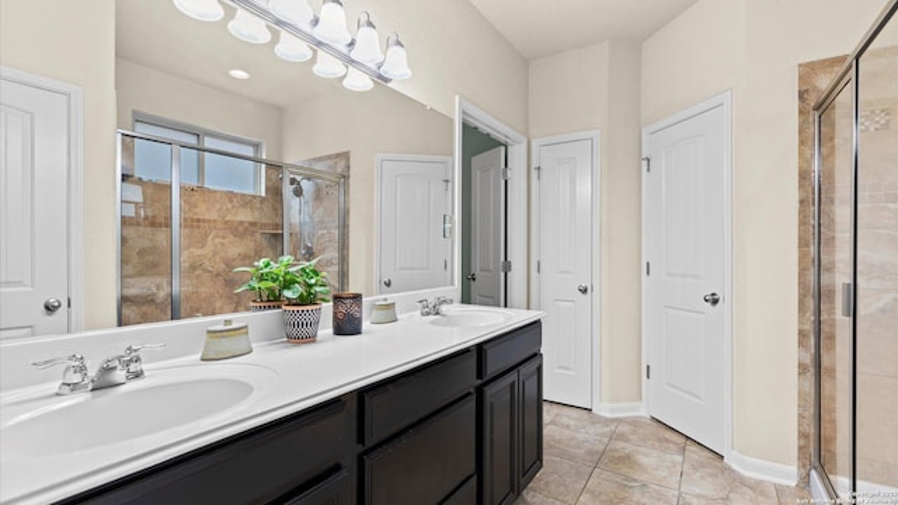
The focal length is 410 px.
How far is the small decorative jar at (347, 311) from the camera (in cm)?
151.6
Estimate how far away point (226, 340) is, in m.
1.149
